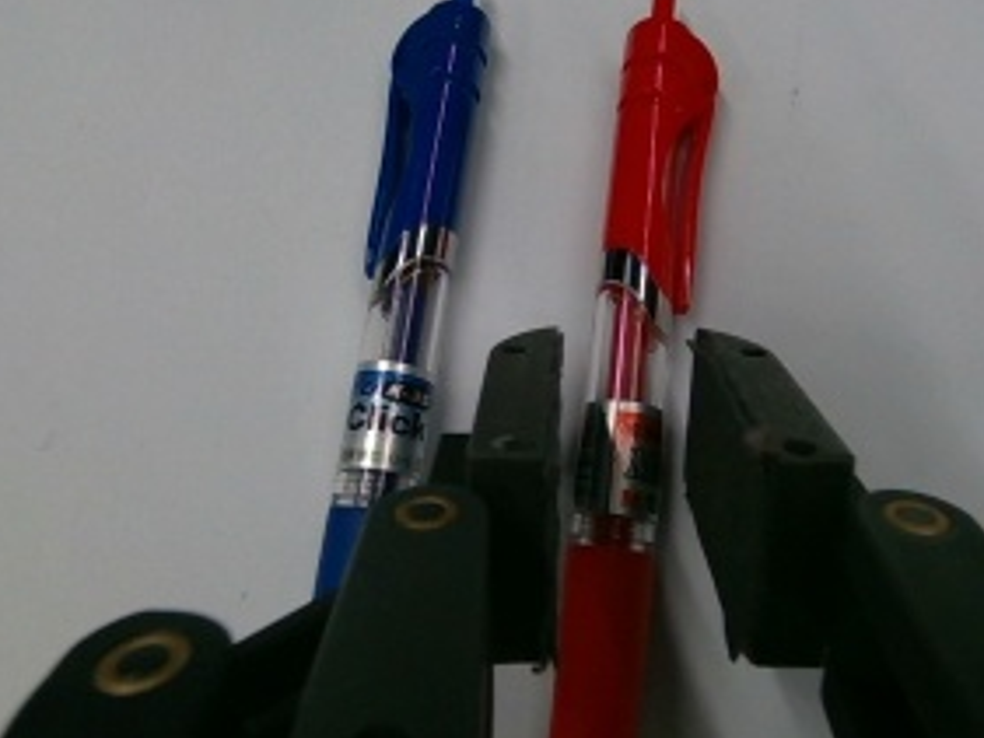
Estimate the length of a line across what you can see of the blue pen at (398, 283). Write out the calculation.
Real span ~ 1.2 cm
Endpoints: (367, 279), (447, 291)
Apparent span = sqrt((447 - 367)**2 + (291 - 279)**2) = 81 px
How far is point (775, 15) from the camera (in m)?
0.138
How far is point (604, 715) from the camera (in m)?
0.095
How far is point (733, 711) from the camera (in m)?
0.101
